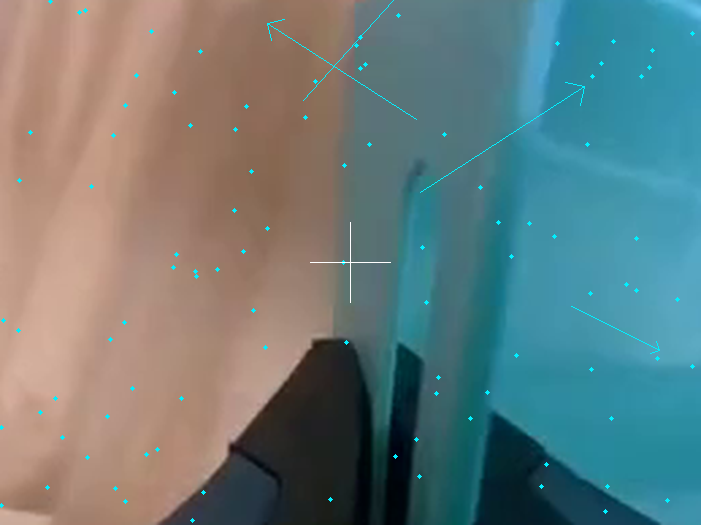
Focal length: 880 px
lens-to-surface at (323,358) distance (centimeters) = 10
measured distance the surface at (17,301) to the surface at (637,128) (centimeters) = 11
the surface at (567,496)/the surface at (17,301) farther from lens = surface at (17,301)
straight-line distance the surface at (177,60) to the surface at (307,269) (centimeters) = 5
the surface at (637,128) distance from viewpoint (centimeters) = 14
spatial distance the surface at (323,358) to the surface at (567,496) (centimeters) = 4
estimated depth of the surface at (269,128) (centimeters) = 16
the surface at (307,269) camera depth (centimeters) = 17
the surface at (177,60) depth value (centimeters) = 15
